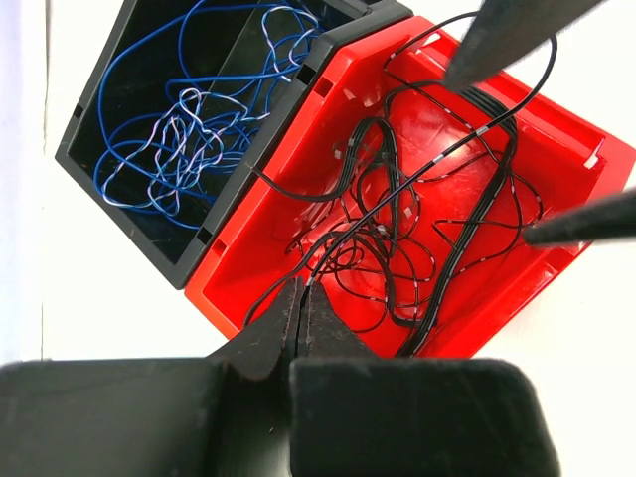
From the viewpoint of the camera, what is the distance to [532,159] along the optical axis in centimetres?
17.7

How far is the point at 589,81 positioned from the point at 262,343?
20.9 cm

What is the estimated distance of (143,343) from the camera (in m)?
0.318

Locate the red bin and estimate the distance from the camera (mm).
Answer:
[248, 268], 210 mm

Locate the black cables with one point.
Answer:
(417, 248)

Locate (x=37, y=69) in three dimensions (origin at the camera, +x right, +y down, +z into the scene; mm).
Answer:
(-259, -160, 352)

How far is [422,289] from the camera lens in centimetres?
22.5

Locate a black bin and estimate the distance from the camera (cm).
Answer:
(287,99), 16.9 cm

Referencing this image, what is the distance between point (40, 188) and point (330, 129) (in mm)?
332

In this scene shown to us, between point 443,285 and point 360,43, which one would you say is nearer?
point 360,43

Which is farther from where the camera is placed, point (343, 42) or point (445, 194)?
point (445, 194)

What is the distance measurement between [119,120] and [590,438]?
0.319 m

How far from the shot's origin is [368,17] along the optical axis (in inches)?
6.94

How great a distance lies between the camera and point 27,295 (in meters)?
0.380

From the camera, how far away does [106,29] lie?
0.310 metres

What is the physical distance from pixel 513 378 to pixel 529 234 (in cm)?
6.5

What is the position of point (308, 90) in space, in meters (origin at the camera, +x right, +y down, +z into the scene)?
(-0.005, -0.066, 0.166)

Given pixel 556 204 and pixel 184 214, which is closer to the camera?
pixel 556 204

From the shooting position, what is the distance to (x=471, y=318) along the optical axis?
15.3cm

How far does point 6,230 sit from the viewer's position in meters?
0.359
